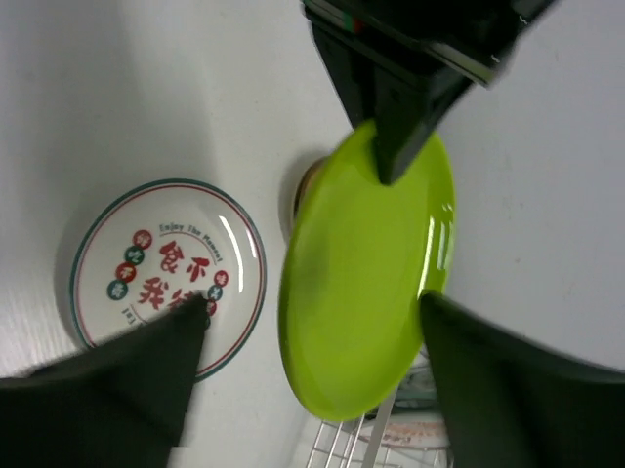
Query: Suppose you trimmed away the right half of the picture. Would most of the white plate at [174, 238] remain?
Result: yes
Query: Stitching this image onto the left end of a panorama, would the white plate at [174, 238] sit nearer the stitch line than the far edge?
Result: no
